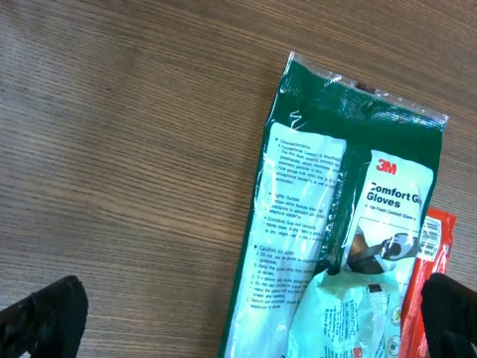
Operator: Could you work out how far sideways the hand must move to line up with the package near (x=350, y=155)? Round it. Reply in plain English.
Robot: Something like 6cm right.
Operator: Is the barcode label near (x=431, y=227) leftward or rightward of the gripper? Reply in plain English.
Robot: Looks like right.
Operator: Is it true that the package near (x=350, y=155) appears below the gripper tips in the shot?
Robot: No.
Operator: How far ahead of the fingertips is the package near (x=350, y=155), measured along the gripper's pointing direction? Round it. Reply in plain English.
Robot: 13cm from the fingertips.
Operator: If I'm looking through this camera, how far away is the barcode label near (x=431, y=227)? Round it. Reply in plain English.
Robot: That's 24cm.
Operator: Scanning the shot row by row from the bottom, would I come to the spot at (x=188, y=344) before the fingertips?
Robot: Yes.
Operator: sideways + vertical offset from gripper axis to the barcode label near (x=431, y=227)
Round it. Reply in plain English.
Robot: It's 13cm right and 6cm down.
